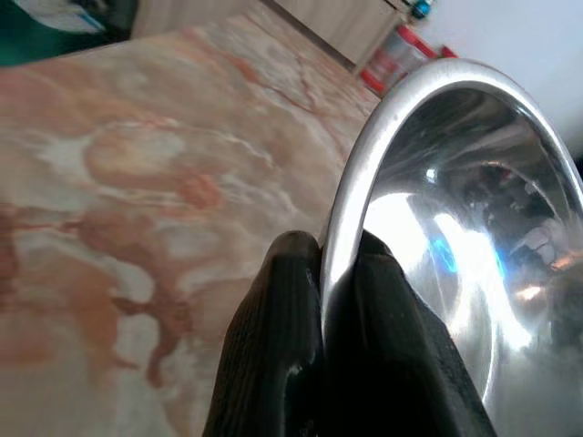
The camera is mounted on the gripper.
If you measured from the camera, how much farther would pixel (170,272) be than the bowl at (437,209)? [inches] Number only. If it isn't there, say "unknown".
3.1
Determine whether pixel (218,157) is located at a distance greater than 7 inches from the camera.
Yes
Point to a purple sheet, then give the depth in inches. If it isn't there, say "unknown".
unknown
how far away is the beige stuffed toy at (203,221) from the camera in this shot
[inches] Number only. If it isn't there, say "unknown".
unknown
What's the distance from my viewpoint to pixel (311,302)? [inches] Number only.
2.4
